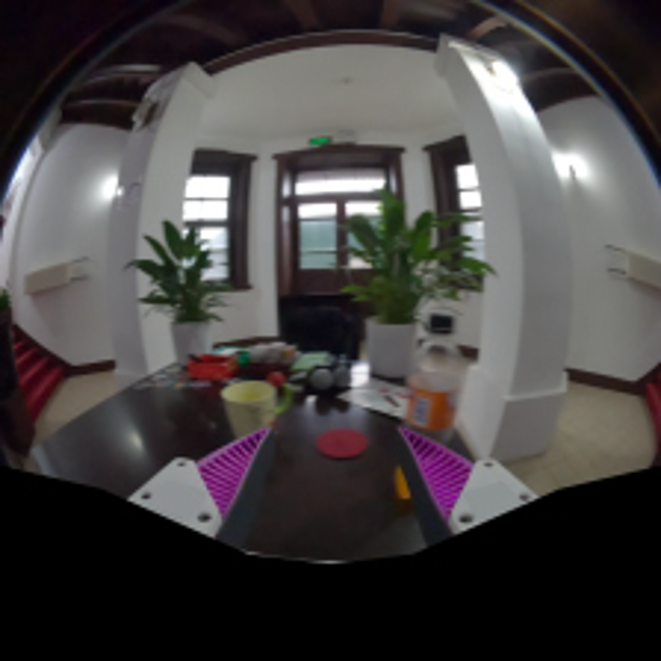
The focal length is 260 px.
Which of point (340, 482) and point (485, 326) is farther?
point (485, 326)

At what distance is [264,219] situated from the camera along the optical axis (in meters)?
3.227

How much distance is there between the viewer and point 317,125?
2.649 metres

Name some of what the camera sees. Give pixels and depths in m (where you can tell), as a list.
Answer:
- dark tabletop [134, 429]: 0.402 m
- clear orange-tinted plastic bottle [438, 379]

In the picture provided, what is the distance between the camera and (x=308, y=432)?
475 millimetres

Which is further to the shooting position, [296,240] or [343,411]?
[296,240]

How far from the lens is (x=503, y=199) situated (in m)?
0.928

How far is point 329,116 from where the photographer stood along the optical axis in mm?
2426

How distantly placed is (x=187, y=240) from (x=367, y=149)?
10.413 feet

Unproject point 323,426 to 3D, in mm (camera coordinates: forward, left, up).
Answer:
(494, 18, -196)

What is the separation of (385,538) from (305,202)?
12.695 ft

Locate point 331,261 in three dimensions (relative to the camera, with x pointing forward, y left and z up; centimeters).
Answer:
(363.8, 0.3, 98.0)

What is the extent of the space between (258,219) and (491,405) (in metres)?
3.394

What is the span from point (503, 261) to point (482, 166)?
561 mm

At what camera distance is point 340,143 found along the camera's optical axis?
2.913m

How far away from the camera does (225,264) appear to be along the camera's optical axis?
3264 mm

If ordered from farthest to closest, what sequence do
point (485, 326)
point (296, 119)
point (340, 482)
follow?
point (296, 119) → point (485, 326) → point (340, 482)

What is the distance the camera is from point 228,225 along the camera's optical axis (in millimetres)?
3174
